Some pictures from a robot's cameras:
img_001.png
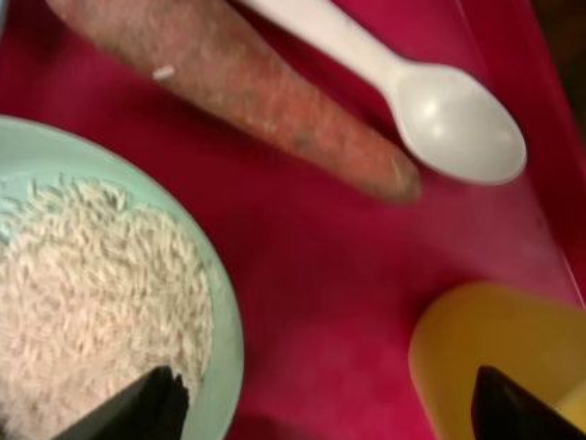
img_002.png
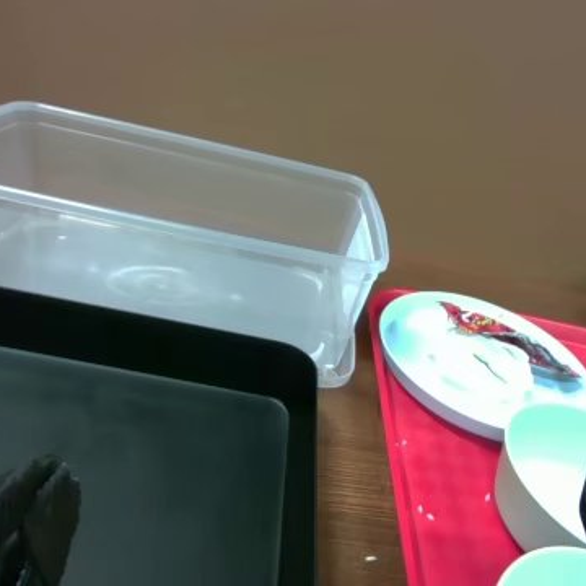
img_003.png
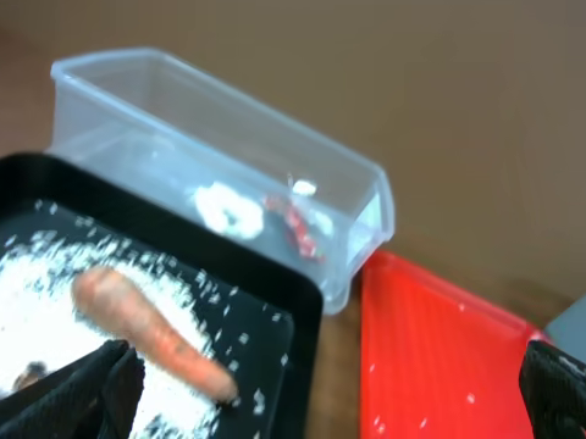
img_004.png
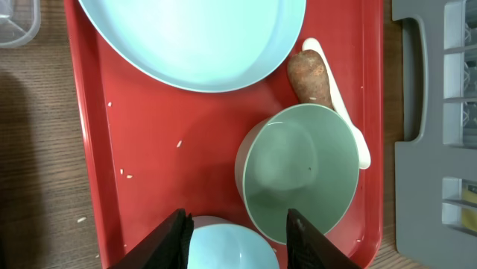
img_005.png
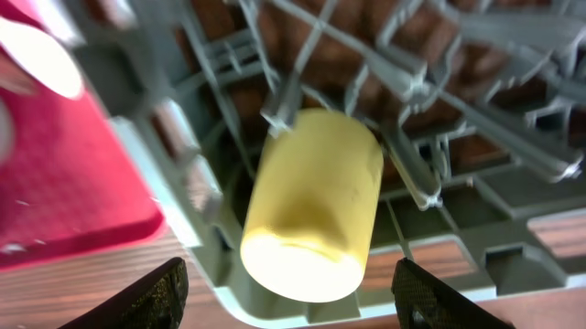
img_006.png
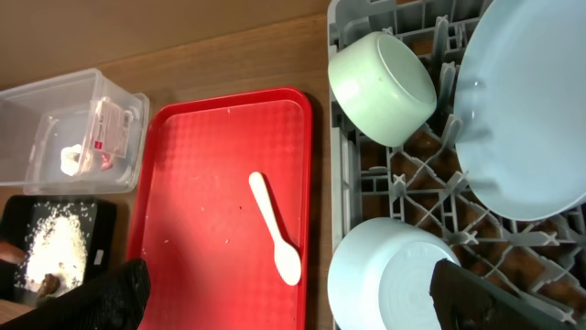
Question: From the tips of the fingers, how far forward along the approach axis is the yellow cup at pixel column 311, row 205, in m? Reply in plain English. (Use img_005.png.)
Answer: The remaining forward travel before the fingers are even with the yellow cup at pixel column 311, row 205 is 0.044 m.

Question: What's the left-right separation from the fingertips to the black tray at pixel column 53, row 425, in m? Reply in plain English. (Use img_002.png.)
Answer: The lateral offset of the black tray at pixel column 53, row 425 from the gripper fingertips is 0.154 m left.

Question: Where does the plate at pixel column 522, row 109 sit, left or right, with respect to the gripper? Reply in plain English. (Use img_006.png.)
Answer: To line up with the plate at pixel column 522, row 109, the gripper must shift right.

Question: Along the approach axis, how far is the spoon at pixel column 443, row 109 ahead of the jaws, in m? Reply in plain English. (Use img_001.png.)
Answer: Only counting the approach direction, the spoon at pixel column 443, row 109 is forward of the fingertip plane by 0.086 m.

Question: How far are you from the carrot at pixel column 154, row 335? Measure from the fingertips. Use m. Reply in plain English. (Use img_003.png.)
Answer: The gap from the gripper tips to the carrot at pixel column 154, row 335 is around 0.192 m.

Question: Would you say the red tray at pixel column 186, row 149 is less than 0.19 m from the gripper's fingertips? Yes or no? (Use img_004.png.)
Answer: Yes

